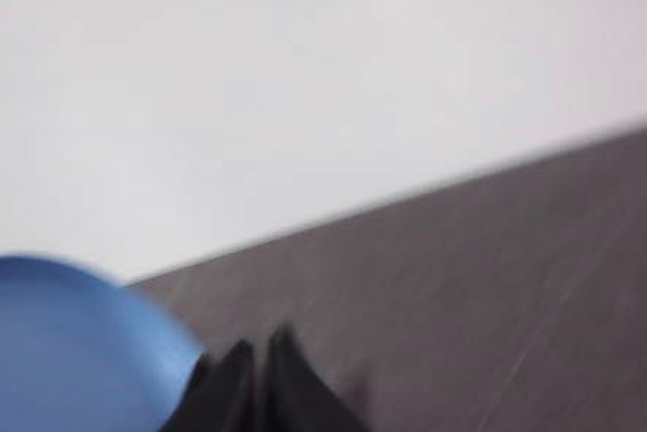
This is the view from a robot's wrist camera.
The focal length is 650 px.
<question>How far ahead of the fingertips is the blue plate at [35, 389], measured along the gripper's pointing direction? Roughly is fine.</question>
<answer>19 centimetres forward.</answer>
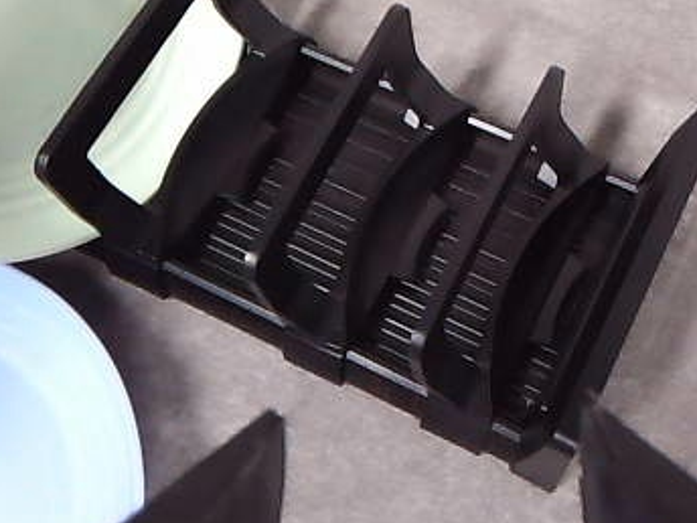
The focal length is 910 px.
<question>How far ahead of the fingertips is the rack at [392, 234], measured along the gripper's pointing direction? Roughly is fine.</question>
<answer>20 centimetres forward.</answer>
